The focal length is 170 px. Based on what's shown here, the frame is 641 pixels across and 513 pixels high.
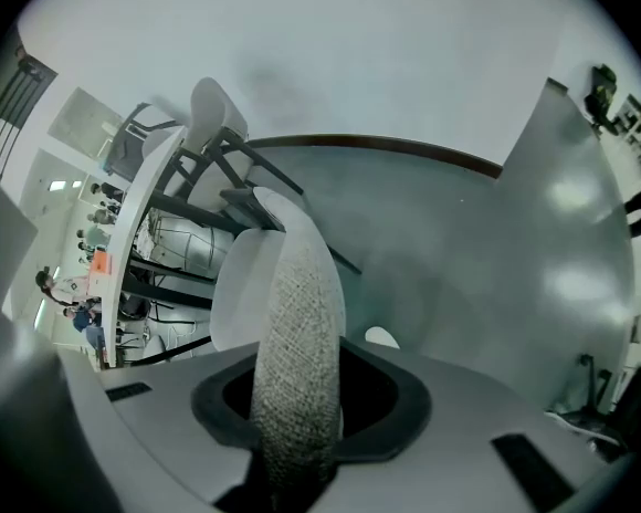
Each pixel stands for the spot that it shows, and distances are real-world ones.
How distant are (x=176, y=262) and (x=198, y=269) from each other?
0.447 metres

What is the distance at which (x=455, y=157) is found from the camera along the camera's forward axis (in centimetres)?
67.1

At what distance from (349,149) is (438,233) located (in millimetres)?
726

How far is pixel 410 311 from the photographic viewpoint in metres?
0.656

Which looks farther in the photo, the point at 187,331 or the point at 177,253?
the point at 177,253

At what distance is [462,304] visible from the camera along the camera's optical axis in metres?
0.584

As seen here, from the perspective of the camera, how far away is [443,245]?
66.6 cm

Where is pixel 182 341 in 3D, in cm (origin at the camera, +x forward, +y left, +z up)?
(109.7, 119.7, -73.7)

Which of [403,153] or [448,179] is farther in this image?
[403,153]

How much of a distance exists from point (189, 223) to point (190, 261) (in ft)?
1.374

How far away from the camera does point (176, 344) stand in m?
1.104

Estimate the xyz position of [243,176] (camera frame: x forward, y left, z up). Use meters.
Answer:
(0.600, 0.309, 0.326)

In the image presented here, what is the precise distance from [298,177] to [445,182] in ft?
2.843

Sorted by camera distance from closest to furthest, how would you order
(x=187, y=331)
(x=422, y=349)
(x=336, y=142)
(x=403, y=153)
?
(x=422, y=349) < (x=403, y=153) < (x=336, y=142) < (x=187, y=331)

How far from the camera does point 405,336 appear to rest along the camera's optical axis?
63.8 centimetres

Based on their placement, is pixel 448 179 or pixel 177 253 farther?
pixel 177 253

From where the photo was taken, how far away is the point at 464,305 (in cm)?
58.0

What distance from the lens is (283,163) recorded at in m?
1.121

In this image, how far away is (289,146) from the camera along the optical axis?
1145 millimetres

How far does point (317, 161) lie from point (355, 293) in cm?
85.3

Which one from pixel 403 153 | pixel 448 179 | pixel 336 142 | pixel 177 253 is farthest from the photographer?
pixel 177 253

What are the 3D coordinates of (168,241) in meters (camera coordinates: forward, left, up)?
(1.472, 1.708, 0.176)

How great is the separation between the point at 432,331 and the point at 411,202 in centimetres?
60.7
